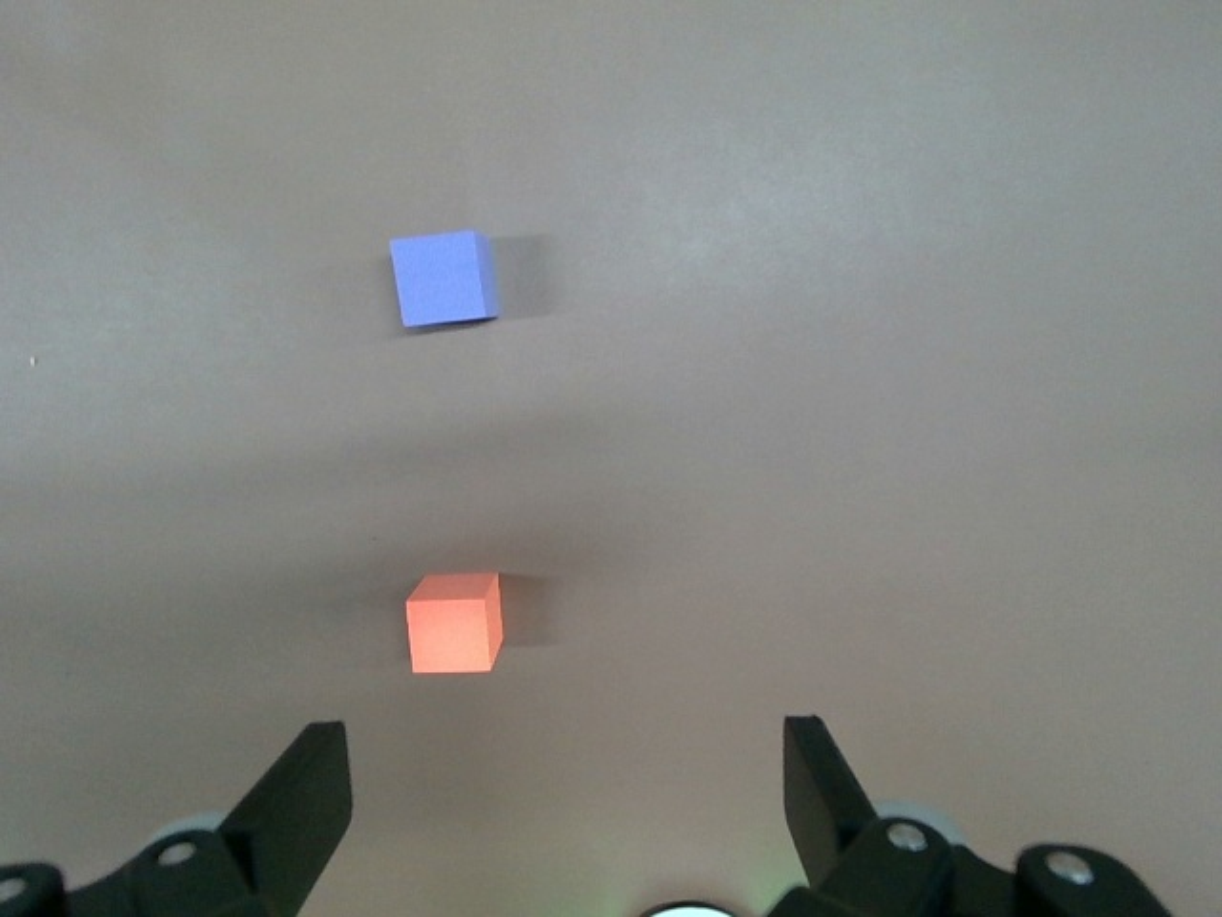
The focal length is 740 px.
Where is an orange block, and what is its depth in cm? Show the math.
Position in the image: (455, 635)
Edges: (454, 575), (454, 671)
Size in the image = 671 − 575 = 96 px
Real size ≈ 7.5 cm
Distance from the camera = focal length × real size / size in the image = 740 × 7.5 / 96 = 57.8 cm
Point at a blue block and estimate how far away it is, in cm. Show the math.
Position in the image: (443, 272)
Edges: (439, 236), (449, 321)
Size in the image = √((449 − 439)² + (321 − 236)²) = 86 px
Real size ≈ 5.8 cm
Distance from the camera = focal length × real size / size in the image = 740 × 5.8 / 86 = 49.9 cm
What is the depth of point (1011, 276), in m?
0.56
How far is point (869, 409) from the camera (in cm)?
58.9
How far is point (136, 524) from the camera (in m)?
0.62
